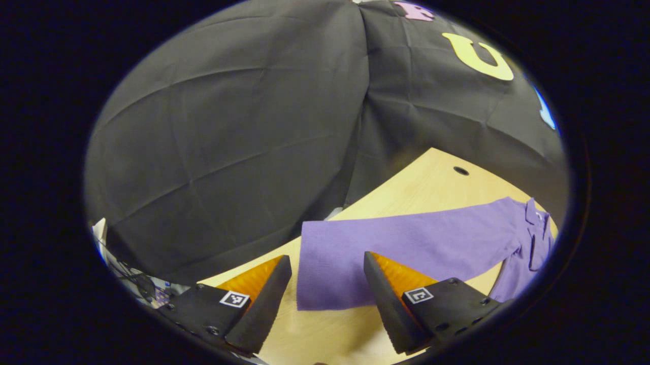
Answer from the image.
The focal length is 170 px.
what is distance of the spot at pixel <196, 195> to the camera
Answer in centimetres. 38.6
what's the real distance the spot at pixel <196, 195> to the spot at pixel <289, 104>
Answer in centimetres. 45.0
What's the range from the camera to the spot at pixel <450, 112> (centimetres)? 45.3
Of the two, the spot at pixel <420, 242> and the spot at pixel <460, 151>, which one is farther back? spot at pixel <460, 151>
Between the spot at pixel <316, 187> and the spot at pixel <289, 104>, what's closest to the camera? spot at pixel <289, 104>
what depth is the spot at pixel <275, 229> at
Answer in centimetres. 68.8
